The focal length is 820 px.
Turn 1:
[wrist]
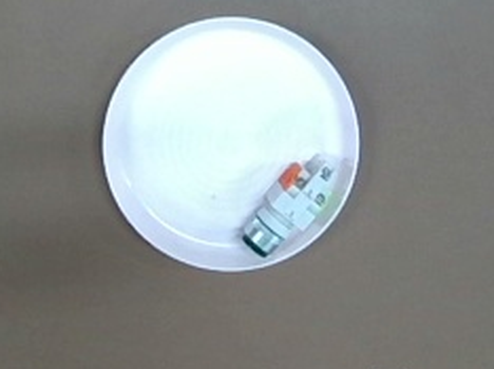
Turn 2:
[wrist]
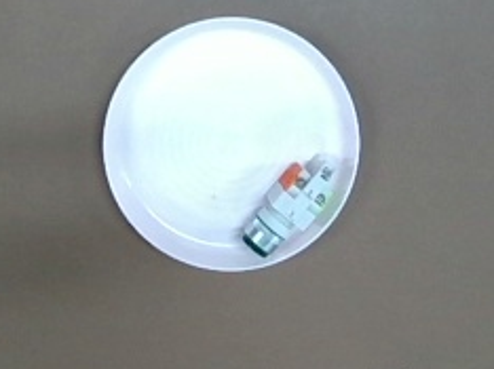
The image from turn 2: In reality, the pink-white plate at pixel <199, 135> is 18.7 cm wide.
